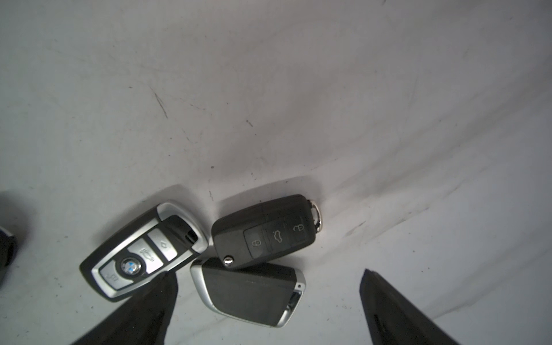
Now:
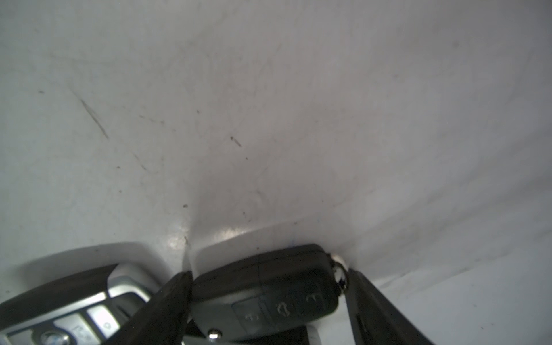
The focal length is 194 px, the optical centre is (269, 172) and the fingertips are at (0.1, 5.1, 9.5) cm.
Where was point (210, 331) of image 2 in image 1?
[225, 257]
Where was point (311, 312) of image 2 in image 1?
[297, 240]
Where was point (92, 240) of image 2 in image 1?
[142, 192]
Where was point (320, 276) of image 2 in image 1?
[302, 211]
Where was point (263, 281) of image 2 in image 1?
[265, 214]
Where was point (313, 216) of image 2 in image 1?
[298, 177]
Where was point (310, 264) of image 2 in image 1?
[296, 203]
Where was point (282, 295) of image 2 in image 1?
[278, 225]
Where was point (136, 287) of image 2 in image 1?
[178, 213]
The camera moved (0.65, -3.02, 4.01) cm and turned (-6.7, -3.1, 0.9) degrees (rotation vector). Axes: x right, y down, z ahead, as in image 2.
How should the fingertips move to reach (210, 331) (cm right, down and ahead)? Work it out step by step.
Match in image 1: (225, 257)
Lens distortion: small
With the camera's turn undone = (225, 257) rotated by (6.7, 3.1, -0.9) degrees = (239, 231)
Shift in y = 231 - 331 = -100 px
Pixels from centre = 231 - 172 = 59 px
Depth = (focal length · move down - pixels from centre · move ahead) / shift = (194 · (-3.02) - 59 · 4.01) / (-100) = (-585.88 - 236.59) / (-100) = -822.47 / (-100) = 8.2 cm
Right of the camera ≈ -2.5 cm
Down from the camera ≈ 6.3 cm
Offset = (right, down, depth) - fingertips = (-2.5, 6.3, 8.2) - (0.1, 5.1, 9.5) = (-2.6, 1.2, -1.3) cm
Between the fingers? maybe
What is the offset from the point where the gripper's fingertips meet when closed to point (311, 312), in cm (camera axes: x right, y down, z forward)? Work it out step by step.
Match in image 1: (297, 240)
Lens distortion: small
With the camera's turn undone = (297, 240) rotated by (6.7, 3.1, -0.9) degrees = (308, 215)
Shift in y = 215 - 312 = -97 px
Pixels from centre = 215 - 172 = 43 px
Depth = (focal length · move down - pixels from centre · move ahead) / shift = (194 · (-3.02) - 43 · 4.01) / (-97) = (-585.88 - 172.43) / (-97) = -758.31 / (-97) = 7.8 cm
Right of the camera ≈ 1.7 cm
Down from the camera ≈ 5.3 cm
Offset = (right, down, depth) - fingertips = (1.7, 5.3, 7.8) - (0.1, 5.1, 9.5) = (1.6, 0.2, -1.7) cm
Between the fingers? yes
